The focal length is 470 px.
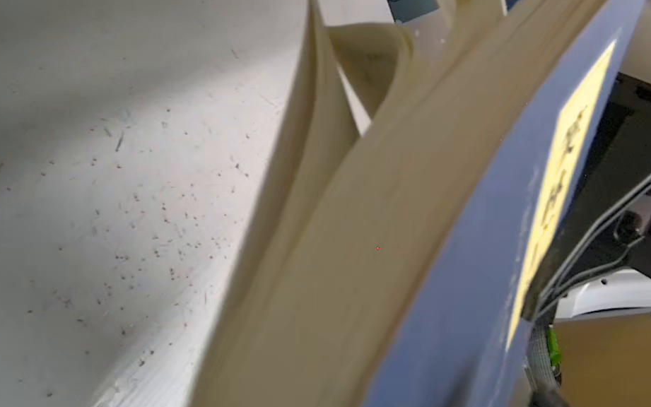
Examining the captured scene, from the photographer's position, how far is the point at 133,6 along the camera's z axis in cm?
28.1

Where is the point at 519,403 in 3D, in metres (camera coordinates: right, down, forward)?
(0.320, 0.299, 0.789)

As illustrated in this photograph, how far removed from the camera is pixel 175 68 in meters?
0.301

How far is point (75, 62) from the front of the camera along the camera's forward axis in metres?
0.247

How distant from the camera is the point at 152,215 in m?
0.271

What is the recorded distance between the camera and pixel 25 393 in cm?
20.9

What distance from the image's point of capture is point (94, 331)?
0.234 metres

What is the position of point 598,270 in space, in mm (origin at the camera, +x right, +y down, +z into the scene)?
(109, 25, 183)

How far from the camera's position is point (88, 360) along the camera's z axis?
230 mm

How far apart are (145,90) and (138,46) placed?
2.4 centimetres

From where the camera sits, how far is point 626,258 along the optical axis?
0.189 m

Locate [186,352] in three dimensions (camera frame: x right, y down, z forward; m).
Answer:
(-0.071, 0.071, 0.276)

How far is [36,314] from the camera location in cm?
21.6

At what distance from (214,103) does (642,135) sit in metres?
0.253
